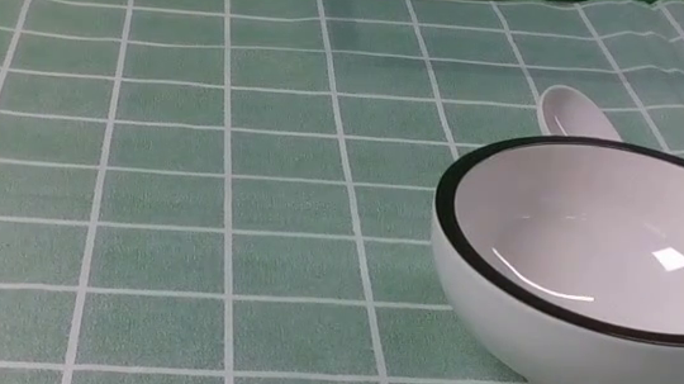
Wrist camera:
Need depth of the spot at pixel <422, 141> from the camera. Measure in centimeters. Its depth is about 49.4 cm.
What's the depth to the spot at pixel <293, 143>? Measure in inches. Maybe 18.9 in.
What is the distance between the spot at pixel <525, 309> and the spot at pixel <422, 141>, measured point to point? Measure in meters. roughly 0.196 m
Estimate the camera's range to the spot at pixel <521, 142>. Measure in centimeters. The camera is 38.7 cm from the spot at pixel <521, 142>.
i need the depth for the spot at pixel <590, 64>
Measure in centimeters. Close to 58.5 cm.
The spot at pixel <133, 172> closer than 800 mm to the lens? yes
